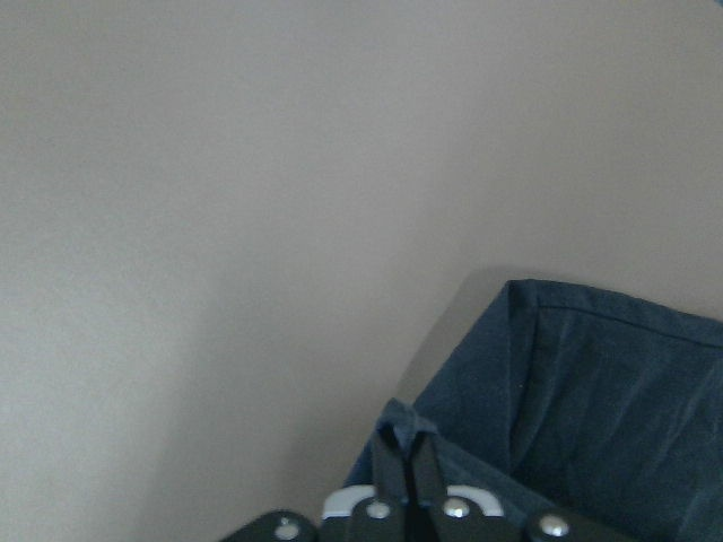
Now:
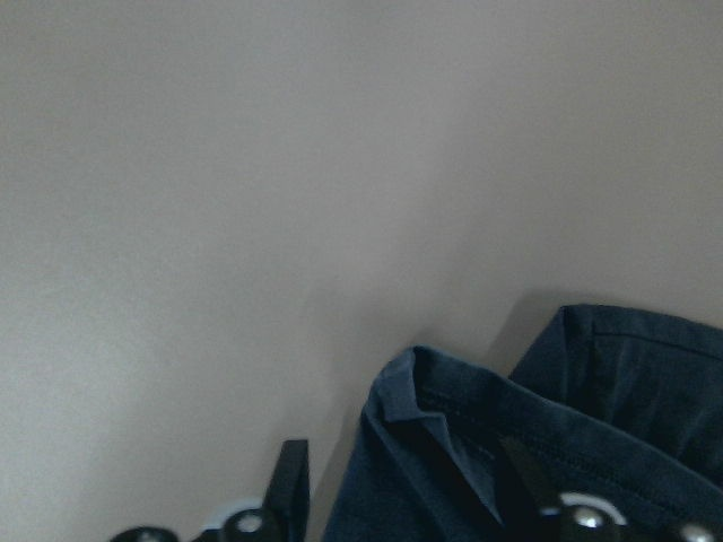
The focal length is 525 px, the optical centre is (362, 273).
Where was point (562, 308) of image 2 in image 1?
[508, 283]
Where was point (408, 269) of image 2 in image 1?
[365, 245]
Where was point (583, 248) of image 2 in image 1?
[531, 229]
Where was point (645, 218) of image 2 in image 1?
[591, 201]
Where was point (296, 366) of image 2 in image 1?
[259, 331]
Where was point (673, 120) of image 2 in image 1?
[620, 111]
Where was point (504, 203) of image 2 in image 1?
[457, 186]
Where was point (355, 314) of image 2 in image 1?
[314, 285]
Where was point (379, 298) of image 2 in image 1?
[337, 271]
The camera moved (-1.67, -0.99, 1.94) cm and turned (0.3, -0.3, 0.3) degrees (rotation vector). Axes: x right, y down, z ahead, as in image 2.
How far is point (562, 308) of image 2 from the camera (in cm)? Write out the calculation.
Same point in image 1: (508, 283)
Lens distortion: small
Without the rotation = (508, 283) rotated by (-0.3, 0.3, -0.3) degrees = (511, 285)
Shift in x = 511 - 562 = -51 px
Pixels from centre = 511 - 362 = 149 px
Depth = (focal length * move right - pixels from centre * move ahead) / shift = (525 * (-1.67) - 149 * 1.94) / (-51) = (-876.75 - 289.06) / (-51) = -1165.81 / (-51) = 22.9 cm
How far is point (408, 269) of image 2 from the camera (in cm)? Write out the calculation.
Same point in image 1: (365, 245)
Lens distortion: small
Without the rotation = (365, 245) rotated by (-0.3, 0.3, -0.3) degrees = (368, 248)
Shift in x = 368 - 408 = -40 px
Pixels from centre = 368 - 362 = 6 px
Depth = (focal length * move right - pixels from centre * move ahead) / shift = (525 * (-1.67) - 6 * 1.94) / (-40) = (-876.75 - 11.64) / (-40) = -888.39 / (-40) = 22.2 cm
